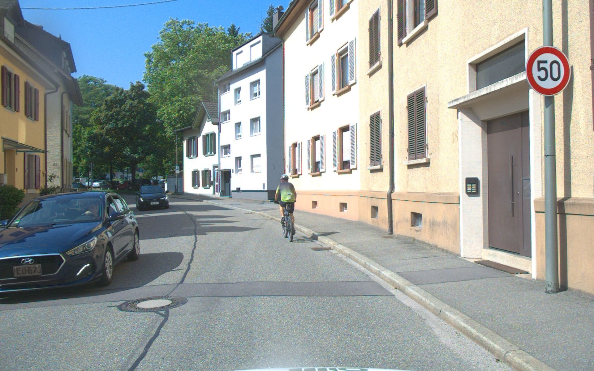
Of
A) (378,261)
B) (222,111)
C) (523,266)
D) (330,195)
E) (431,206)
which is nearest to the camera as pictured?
(523,266)

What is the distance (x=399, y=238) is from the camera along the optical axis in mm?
12121

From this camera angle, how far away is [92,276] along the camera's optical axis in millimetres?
7629

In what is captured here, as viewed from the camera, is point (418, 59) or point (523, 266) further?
point (418, 59)

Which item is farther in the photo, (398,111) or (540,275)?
(398,111)

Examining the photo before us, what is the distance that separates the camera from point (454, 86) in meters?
9.73

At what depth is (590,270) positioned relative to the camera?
233 inches

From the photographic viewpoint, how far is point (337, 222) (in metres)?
16.9

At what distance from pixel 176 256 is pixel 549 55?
779 centimetres

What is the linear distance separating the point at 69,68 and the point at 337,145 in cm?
2009

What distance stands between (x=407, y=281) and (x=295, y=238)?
241 inches

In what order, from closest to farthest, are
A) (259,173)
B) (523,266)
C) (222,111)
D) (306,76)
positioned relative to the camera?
(523,266), (306,76), (259,173), (222,111)

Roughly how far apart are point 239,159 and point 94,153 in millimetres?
29950

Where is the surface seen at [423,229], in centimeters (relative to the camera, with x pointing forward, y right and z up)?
(1122, 273, -102)

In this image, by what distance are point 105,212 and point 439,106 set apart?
7.04 m

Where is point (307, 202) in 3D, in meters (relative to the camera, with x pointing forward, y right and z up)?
(22.95, 0.28, -0.86)

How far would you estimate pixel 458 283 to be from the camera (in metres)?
7.03

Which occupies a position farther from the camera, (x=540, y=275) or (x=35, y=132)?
(x=35, y=132)

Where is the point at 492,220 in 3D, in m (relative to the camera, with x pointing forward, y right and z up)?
(8.97, 3.41, -0.65)

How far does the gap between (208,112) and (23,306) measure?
40.7 meters

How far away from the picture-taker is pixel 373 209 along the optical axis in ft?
50.6

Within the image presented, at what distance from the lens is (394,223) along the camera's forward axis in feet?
43.6

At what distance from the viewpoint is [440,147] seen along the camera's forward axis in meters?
10.4
